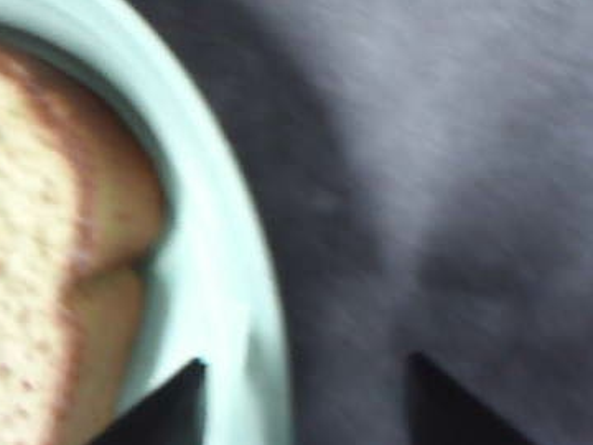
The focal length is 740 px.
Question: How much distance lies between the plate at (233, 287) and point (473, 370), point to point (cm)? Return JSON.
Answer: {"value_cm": 4.5}

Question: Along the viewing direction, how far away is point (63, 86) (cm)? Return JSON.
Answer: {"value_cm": 13.9}

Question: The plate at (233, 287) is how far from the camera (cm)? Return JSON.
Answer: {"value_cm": 13.5}

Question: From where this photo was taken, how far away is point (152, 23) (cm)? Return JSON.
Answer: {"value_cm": 15.4}

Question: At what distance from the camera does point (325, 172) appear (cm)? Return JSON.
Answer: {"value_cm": 14.0}

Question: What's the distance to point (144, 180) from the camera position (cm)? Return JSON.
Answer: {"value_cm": 14.1}

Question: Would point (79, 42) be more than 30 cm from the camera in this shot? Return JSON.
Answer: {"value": false}

